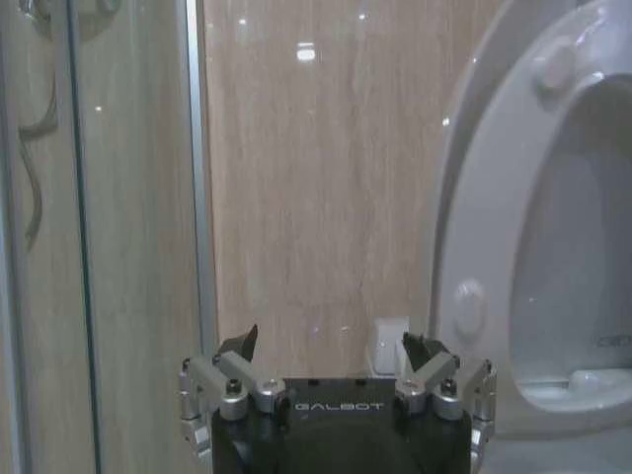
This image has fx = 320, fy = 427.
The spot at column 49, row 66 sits 70.9 centimetres from the camera.
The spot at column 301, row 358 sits 71.5 centimetres from the camera.
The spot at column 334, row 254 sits 72.6 centimetres from the camera.
